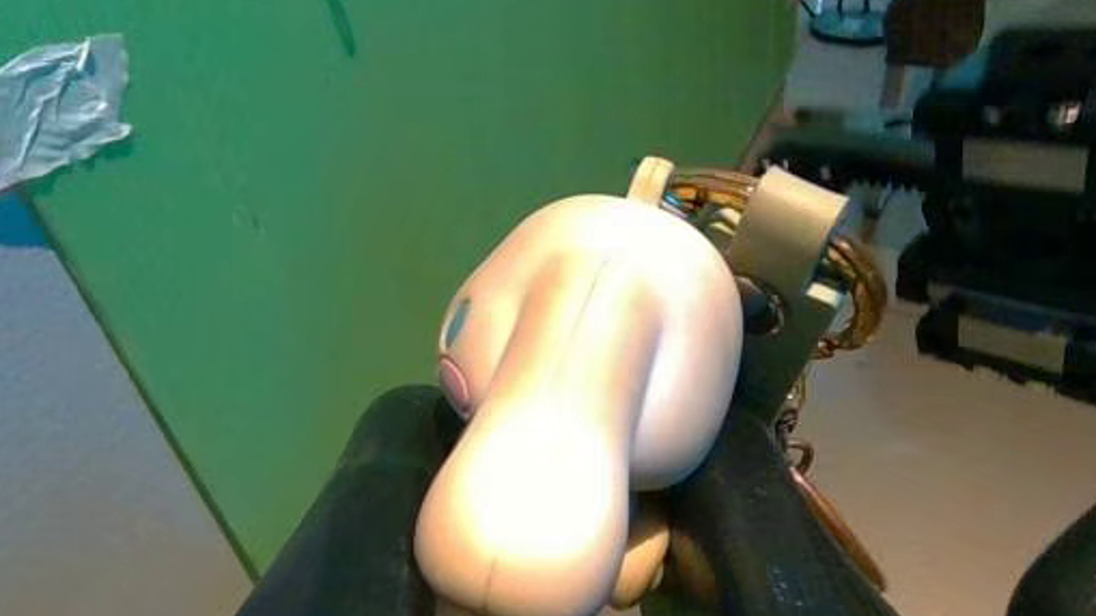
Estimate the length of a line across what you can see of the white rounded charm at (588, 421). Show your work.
Physical size ≈ 2.5 cm
Endpoints: (439, 347), (689, 472)
Apparent size = sqrt((689 - 439)^2 + (472 - 347)^2) = 280 px
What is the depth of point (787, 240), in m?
0.09
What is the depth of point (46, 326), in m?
0.20
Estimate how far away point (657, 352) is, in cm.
7.3
